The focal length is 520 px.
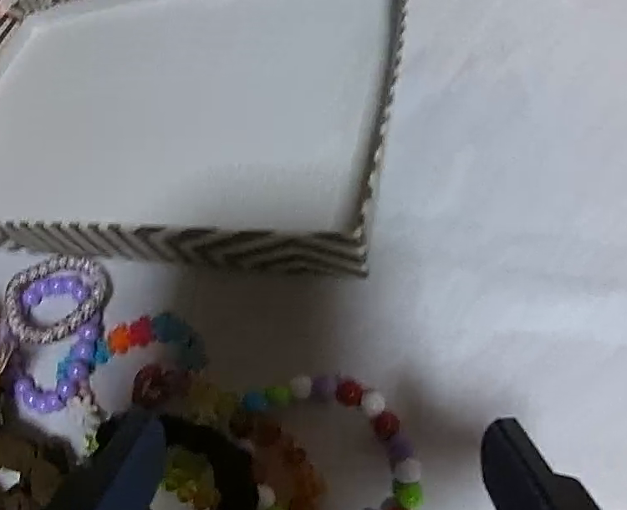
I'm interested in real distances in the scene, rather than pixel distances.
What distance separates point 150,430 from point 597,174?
211 millimetres

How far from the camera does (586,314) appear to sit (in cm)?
18.0

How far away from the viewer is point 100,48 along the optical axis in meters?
0.329

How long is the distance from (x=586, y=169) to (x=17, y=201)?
1.012 ft

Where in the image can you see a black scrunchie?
(207, 501)

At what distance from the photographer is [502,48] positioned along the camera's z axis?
10.12 inches

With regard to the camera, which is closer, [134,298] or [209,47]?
[134,298]

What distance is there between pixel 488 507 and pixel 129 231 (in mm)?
171

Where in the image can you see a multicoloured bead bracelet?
[366, 468]

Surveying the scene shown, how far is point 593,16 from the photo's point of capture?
262 mm

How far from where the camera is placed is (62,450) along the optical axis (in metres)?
0.189

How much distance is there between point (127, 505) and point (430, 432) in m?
0.117

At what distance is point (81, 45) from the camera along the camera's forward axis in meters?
0.337

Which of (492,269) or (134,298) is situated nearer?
(492,269)

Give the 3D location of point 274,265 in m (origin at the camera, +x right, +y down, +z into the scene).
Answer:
(-0.016, 0.004, 0.205)

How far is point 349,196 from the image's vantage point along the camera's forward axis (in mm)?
224

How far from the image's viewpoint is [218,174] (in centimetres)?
24.4

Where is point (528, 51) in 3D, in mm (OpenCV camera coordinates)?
(120, -116, 254)

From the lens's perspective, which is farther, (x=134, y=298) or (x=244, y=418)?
(x=134, y=298)
